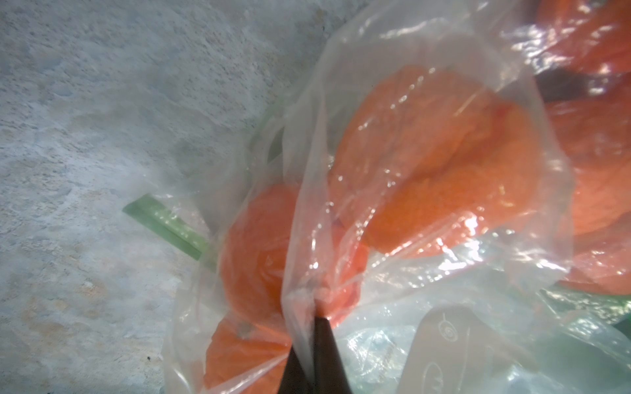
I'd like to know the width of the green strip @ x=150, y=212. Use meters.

0.017

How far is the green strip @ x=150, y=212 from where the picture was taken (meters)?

0.133

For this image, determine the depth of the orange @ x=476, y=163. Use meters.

0.063

